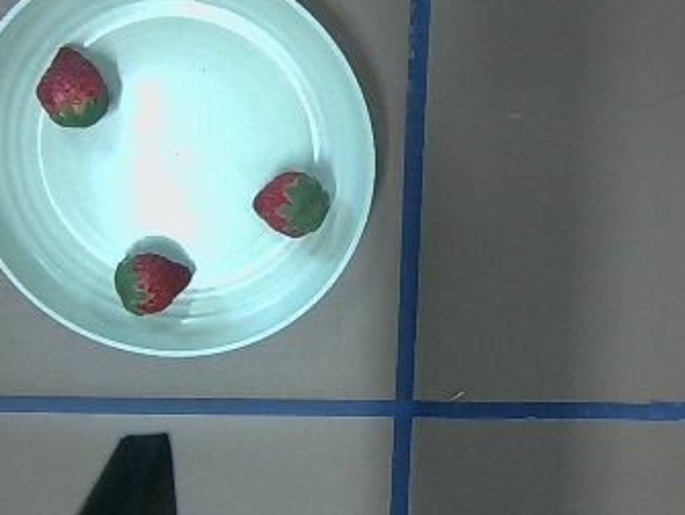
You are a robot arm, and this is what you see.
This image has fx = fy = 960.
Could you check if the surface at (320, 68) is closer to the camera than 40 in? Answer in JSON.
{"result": true}

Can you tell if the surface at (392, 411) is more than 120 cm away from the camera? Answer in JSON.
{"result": false}

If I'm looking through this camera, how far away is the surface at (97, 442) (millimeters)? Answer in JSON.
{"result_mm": 535}

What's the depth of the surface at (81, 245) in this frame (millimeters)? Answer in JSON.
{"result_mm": 489}

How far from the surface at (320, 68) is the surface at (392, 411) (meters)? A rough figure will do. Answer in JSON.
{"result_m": 0.19}

